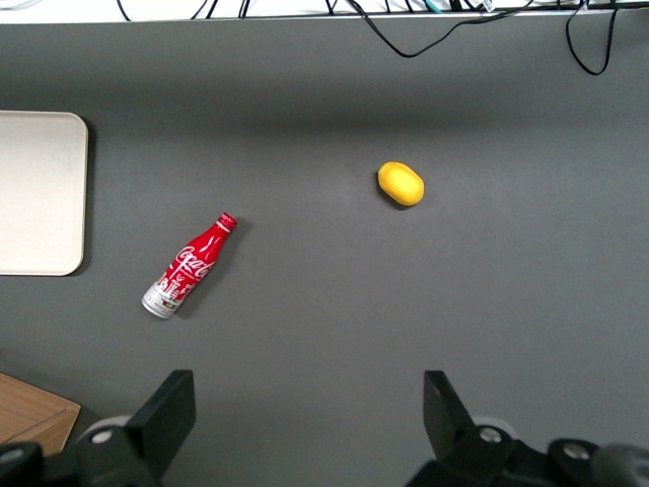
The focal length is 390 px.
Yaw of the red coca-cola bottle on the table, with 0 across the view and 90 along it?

About 49 degrees.

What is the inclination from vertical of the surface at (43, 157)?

About 90 degrees.

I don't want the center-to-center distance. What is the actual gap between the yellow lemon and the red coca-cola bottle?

About 23.2 centimetres.

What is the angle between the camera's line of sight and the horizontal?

About 88 degrees.

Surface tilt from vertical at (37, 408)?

About 0 degrees.

